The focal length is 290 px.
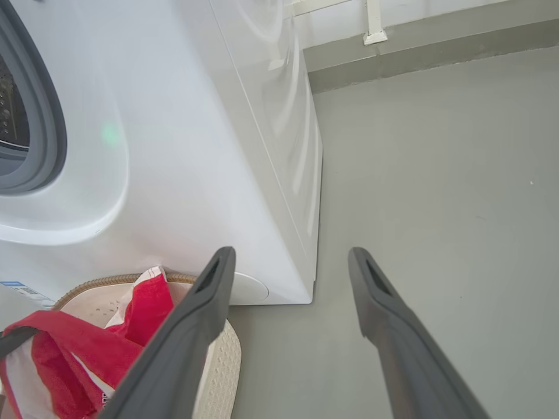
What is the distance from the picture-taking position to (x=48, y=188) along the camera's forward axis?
1.110 feet

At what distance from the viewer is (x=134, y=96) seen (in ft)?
0.72

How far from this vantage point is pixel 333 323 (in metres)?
0.42

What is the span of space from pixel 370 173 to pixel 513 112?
0.37 m

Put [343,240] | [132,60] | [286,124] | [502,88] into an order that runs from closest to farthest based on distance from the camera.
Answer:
[132,60], [286,124], [343,240], [502,88]

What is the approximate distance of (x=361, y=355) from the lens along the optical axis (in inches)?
14.99

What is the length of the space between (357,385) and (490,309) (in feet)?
0.69

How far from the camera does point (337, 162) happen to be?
0.70 metres

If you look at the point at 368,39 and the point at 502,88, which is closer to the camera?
the point at 502,88

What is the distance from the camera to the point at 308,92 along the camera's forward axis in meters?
0.61

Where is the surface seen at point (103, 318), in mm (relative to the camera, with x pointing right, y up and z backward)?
(-297, -184, -470)

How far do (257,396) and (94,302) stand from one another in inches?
11.70

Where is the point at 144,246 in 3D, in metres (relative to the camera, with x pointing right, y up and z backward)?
(-0.173, -0.048, -0.366)

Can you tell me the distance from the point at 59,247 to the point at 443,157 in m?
0.71

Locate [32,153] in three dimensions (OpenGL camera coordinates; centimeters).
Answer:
(-25.4, 5.8, -29.6)

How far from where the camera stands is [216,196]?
283 mm

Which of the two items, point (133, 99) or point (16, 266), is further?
point (16, 266)

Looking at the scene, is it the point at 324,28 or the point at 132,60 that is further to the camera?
the point at 324,28

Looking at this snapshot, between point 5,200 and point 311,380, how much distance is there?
1.538ft

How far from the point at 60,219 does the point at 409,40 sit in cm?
103.4

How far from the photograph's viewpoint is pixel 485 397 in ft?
1.00

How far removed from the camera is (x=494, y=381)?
31.5cm

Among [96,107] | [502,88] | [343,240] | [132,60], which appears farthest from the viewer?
[502,88]
